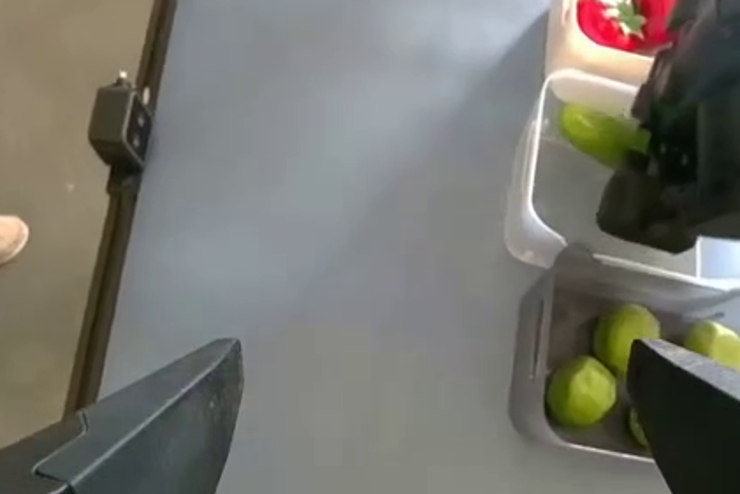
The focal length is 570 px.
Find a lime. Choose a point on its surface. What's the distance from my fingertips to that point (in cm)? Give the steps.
Where the fingertips would meet: pixel (451, 375), depth ≈ 10.9 cm
Lime: pixel (584, 387), depth ≈ 41.0 cm
Ahead = object depth - fingertip depth = 41.0 - 10.9 = 30.1 cm
Right of the fingertips ≈ 12.5 cm
Down from the fingertips ≈ 6.0 cm
Distance = √(ahead² + right² + down²) = √(30.1² + 12.5² + 6.0²) = 33.1 cm
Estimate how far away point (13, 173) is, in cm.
136.0
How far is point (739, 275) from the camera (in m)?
0.49
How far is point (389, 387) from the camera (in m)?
0.43
